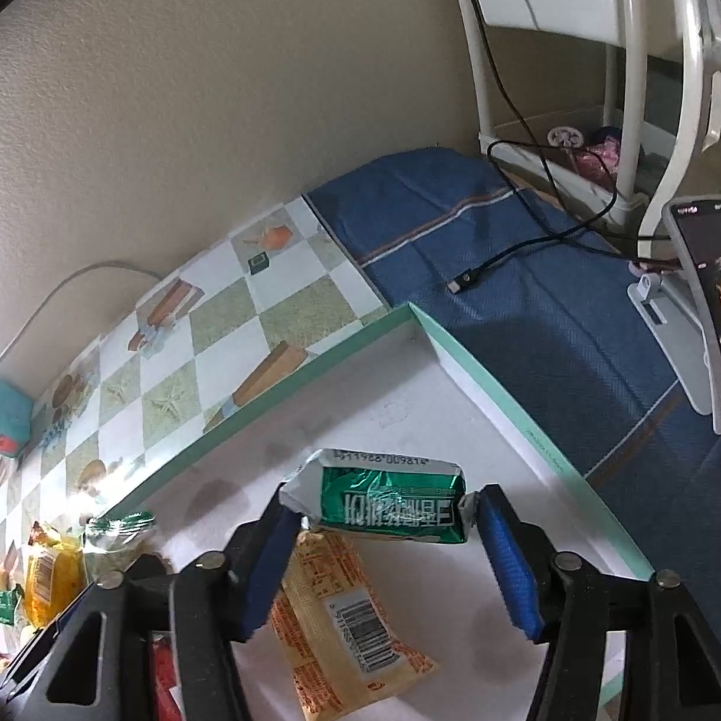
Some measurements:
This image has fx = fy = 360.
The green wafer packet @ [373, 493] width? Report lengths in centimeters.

2.6 centimeters

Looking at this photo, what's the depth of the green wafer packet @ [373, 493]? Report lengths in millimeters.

109 millimeters

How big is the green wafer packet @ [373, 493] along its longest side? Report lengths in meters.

0.059 meters

